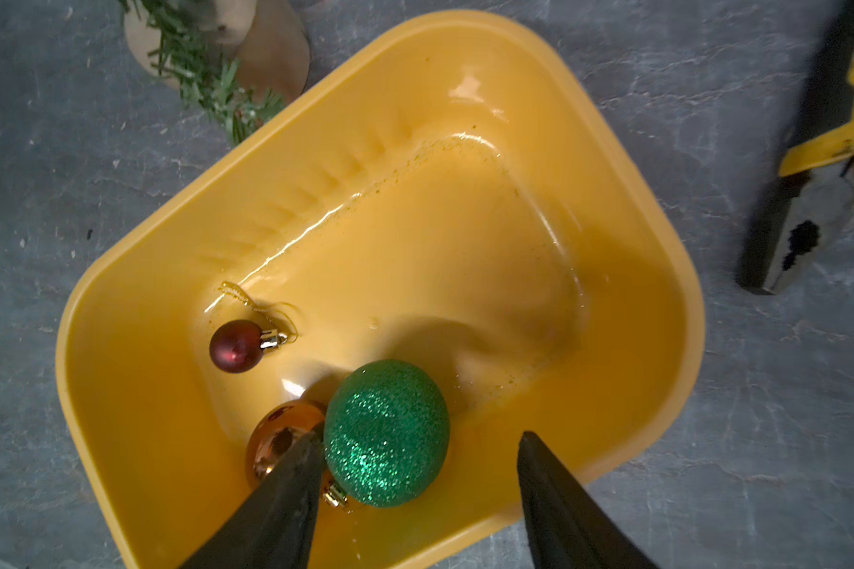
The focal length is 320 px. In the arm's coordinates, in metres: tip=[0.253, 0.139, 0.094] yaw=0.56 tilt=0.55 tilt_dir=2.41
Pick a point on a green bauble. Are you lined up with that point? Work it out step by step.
Green bauble: pixel (388, 421)
Going straight down, the gripper lands at: (440, 408)
Offset right in the image ≈ -0.020 m
Offset up in the image ≈ -0.003 m
Image right, in the arm's axes = (cos(yaw), sin(yaw)) = (cos(0.56), sin(0.56)) = (0.847, 0.531)
Image up, in the arm's axes = (-sin(yaw), cos(yaw)) = (-0.531, 0.847)
Move = offset right * image right + offset up * image up = -0.020 * (0.847, 0.531) + (-0.003) * (-0.531, 0.847) = (-0.015, -0.013) m
New position = tip + move = (0.253, 0.139) + (-0.015, -0.013) = (0.238, 0.126) m
Length of the move = sqrt((-0.015)^2 + (-0.013)^2) = 0.01985 m
Lined up (within 0.02 m)? 0.01985 < 0.02, so yes
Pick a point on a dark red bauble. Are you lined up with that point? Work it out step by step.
Dark red bauble: pixel (236, 351)
Going straight down, the gripper lands at: (440, 408)
Offset right in the image ≈ -0.114 m
Offset up in the image ≈ 0.016 m
Image right, in the arm's axes = (cos(yaw), sin(yaw)) = (cos(0.56), sin(0.56)) = (0.847, 0.531)
Image up, in the arm's axes = (-sin(yaw), cos(yaw)) = (-0.531, 0.847)
Move = offset right * image right + offset up * image up = -0.114 * (0.847, 0.531) + 0.016 * (-0.531, 0.847) = (-0.105, -0.047) m
New position = tip + move = (0.253, 0.139) + (-0.105, -0.047) = (0.148, 0.092) m
Length of the move = sqrt((-0.105)^2 + (-0.047)^2) = 0.115 m
Lined up (within 0.02 m)? 0.115 >= 0.02, so no
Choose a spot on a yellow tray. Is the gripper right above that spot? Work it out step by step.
Yellow tray: pixel (439, 207)
Going straight down, the gripper lands at: (440, 408)
Offset right in the image ≈ -0.005 m
Offset up in the image ≈ 0.093 m
Image right, in the arm's axes = (cos(yaw), sin(yaw)) = (cos(0.56), sin(0.56)) = (0.847, 0.531)
Image up, in the arm's axes = (-sin(yaw), cos(yaw)) = (-0.531, 0.847)
Move = offset right * image right + offset up * image up = -0.005 * (0.847, 0.531) + 0.093 * (-0.531, 0.847) = (-0.054, 0.076) m
New position = tip + move = (0.253, 0.139) + (-0.054, 0.076) = (0.199, 0.215) m
Length of the move = sqrt((-0.054)^2 + 0.076^2) = 0.093 m
Lined up (within 0.02 m)? 0.093 >= 0.02, so no
